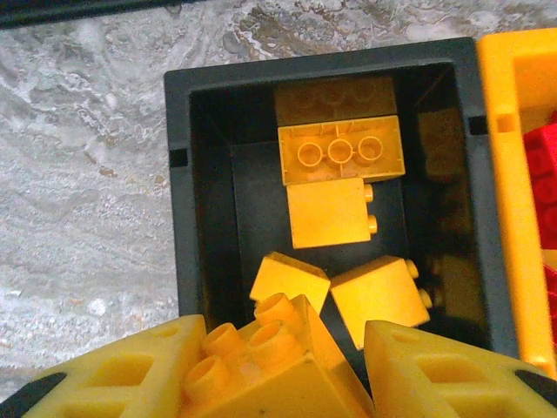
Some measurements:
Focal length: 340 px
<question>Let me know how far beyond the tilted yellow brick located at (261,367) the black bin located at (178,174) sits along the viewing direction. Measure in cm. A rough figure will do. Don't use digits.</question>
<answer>six centimetres</answer>
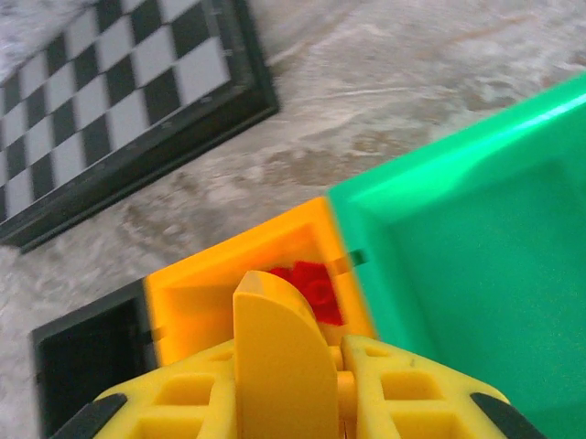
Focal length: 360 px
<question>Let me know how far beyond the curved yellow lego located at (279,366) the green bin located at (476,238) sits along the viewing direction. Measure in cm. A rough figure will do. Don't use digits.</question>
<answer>fourteen centimetres</answer>
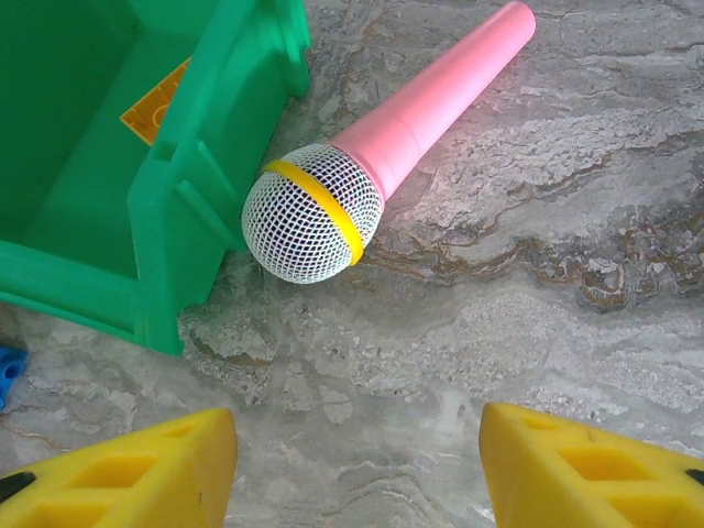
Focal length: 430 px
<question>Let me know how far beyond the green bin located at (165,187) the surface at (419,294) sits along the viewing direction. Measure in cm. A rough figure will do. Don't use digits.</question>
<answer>six centimetres</answer>
